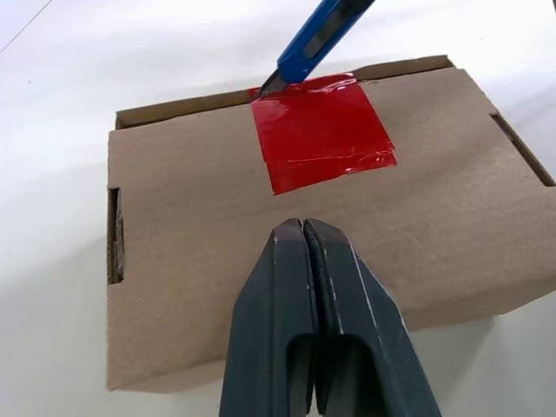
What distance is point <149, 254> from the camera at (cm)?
Approximately 10.1 cm
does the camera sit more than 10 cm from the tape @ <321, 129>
Yes
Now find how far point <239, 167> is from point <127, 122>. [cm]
Approximately 5.6 cm
